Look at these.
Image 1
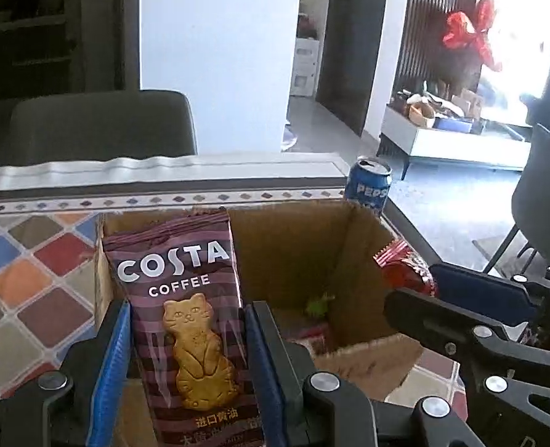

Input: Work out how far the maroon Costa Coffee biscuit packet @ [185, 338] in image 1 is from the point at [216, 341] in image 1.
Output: 1.0 centimetres
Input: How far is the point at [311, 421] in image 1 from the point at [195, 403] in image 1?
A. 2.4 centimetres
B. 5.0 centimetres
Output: B
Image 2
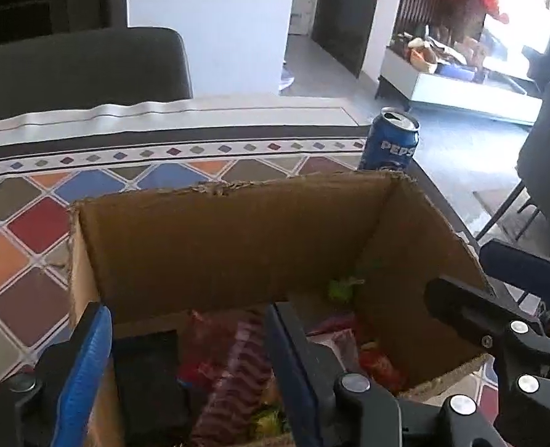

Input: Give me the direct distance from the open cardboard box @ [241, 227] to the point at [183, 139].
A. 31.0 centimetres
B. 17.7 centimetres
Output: A
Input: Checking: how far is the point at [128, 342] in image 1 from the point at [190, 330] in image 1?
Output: 2.0 centimetres
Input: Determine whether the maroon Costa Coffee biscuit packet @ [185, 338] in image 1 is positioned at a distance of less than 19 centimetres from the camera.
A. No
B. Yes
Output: B
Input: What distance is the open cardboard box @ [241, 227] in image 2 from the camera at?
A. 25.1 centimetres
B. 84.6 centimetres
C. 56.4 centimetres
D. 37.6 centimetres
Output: A
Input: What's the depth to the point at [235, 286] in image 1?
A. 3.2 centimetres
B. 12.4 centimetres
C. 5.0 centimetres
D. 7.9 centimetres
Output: B
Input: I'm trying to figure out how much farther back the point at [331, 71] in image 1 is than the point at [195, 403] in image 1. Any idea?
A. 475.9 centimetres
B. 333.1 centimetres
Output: B
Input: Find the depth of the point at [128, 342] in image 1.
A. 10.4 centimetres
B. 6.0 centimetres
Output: A
